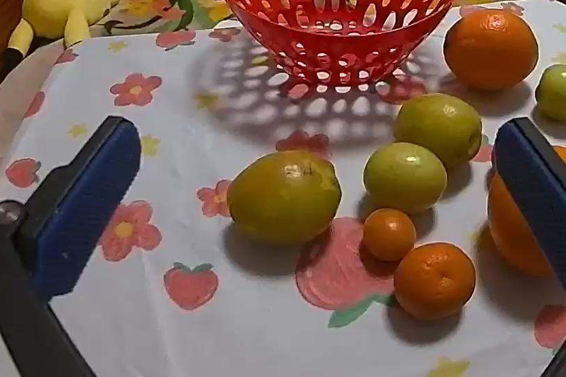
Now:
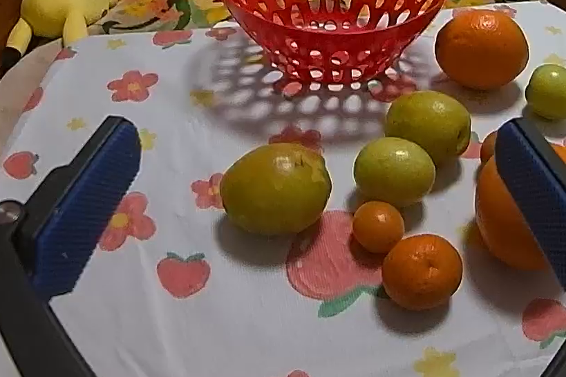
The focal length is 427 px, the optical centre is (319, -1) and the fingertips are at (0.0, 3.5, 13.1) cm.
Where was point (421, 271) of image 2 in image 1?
[434, 280]
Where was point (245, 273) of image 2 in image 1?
[254, 283]
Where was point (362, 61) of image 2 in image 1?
[370, 62]
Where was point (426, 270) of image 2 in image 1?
[439, 280]
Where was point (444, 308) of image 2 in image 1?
[456, 316]
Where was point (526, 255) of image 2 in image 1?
[535, 260]
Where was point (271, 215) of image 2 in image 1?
[280, 224]
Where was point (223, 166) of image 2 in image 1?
[230, 173]
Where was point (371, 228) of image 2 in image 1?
[382, 236]
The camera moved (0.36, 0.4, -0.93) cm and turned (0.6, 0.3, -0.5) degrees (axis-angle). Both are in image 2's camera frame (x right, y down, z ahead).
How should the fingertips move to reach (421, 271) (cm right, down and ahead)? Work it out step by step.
In image 1: (434, 280)
Lens distortion: too large to triangulate
Depth by eye: about 18.8 cm
Right of the camera: about 5.4 cm
Down from the camera: about 14.4 cm
From the fingertips = (right, down, depth) - fingertips = (5.4, 14.4, 18.8) - (0.0, 3.5, 13.1) = (5.4, 10.9, 5.7) cm
Between the fingers? no
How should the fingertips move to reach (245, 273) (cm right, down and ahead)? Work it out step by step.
In image 1: (254, 283)
Lens distortion: too large to triangulate
Depth by eye: about 22.2 cm
Right of the camera: about -4.6 cm
Down from the camera: about 17.0 cm
From the fingertips = (right, down, depth) - fingertips = (-4.6, 17.0, 22.2) - (0.0, 3.5, 13.1) = (-4.6, 13.5, 9.1) cm
Between the fingers? no
